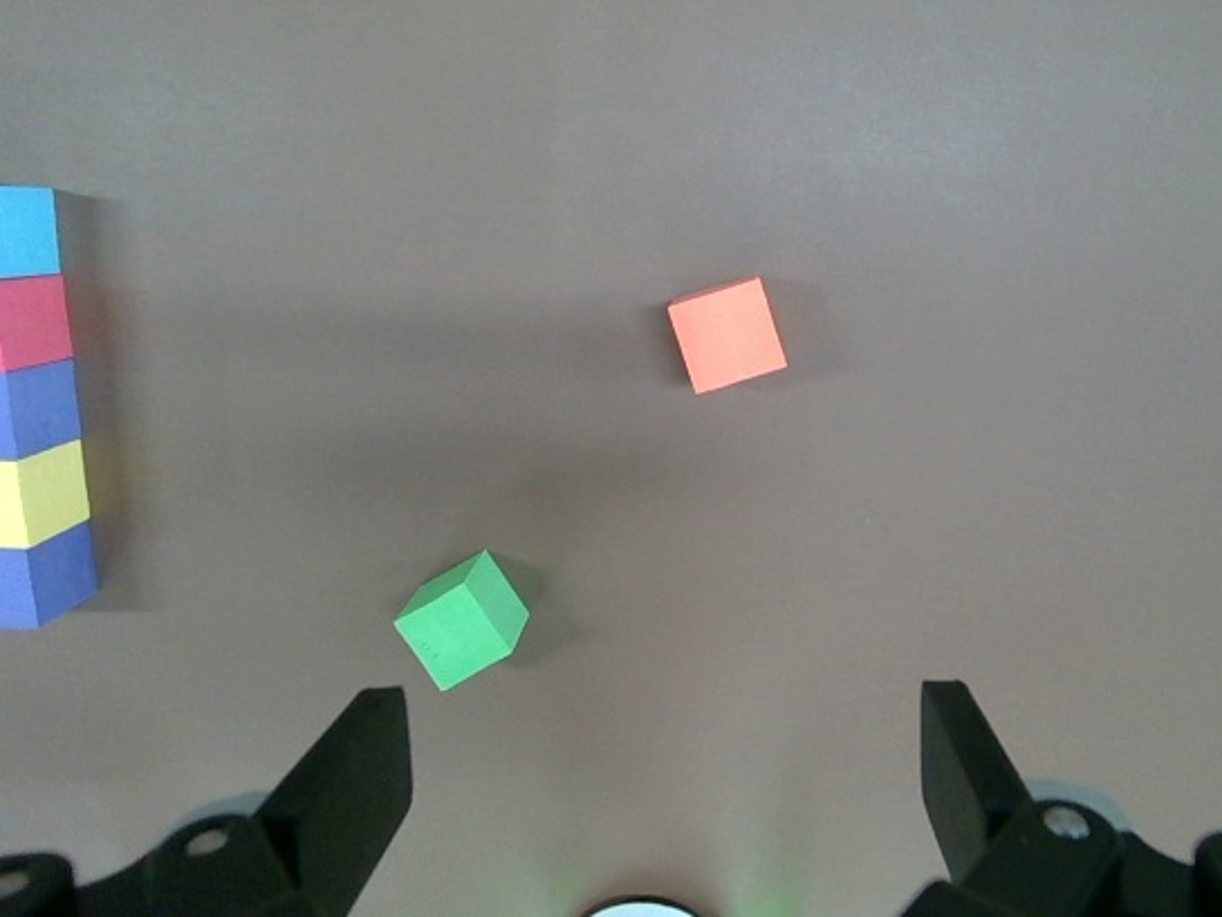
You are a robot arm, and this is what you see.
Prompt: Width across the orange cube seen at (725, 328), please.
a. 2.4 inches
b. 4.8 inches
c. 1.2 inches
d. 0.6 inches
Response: a.

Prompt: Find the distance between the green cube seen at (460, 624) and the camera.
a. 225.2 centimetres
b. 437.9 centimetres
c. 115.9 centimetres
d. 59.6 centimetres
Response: d.

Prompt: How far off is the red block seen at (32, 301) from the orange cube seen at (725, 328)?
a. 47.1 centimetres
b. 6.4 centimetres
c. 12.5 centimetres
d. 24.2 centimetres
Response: a.

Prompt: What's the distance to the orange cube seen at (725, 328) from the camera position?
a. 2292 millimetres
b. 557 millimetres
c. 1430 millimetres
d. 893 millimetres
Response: b.

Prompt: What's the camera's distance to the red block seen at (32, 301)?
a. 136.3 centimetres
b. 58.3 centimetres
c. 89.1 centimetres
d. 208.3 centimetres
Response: b.

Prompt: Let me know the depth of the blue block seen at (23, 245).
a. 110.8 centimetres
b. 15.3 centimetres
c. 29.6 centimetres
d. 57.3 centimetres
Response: d.

